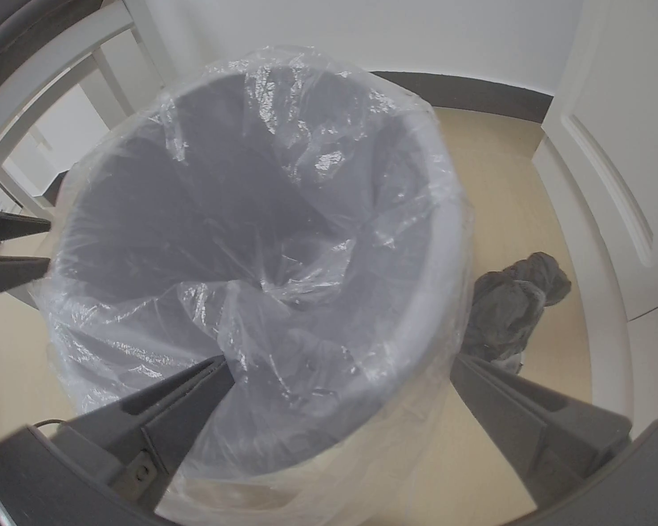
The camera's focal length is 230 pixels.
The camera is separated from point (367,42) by 40.7 cm.
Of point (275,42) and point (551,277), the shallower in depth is point (551,277).
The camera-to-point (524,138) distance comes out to 41.4 cm.
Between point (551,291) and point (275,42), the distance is 73.8 cm.
